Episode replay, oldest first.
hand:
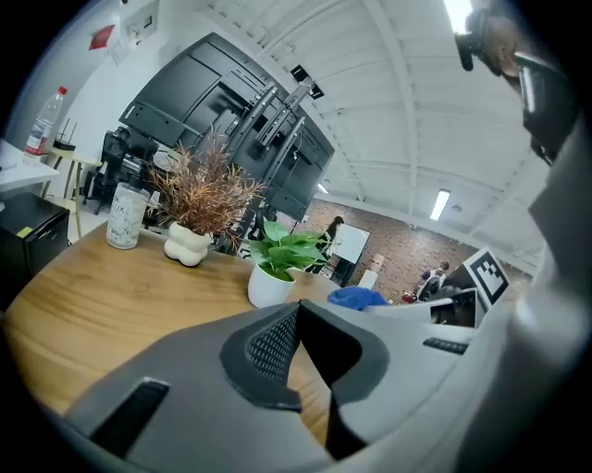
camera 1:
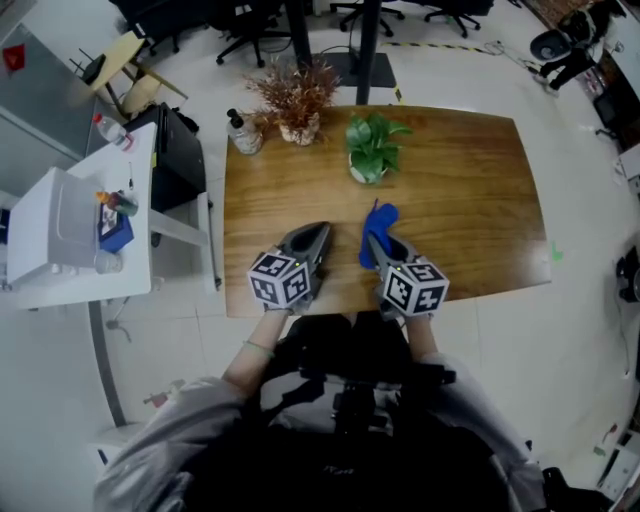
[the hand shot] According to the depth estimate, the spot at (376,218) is 3.43 m from the camera.
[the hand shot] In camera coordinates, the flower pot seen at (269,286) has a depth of 0.26 m.
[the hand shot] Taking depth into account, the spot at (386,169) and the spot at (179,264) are 3.26 m apart.
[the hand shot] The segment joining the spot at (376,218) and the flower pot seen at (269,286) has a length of 3.88 m.
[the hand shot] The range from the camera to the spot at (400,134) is 1.51 m.
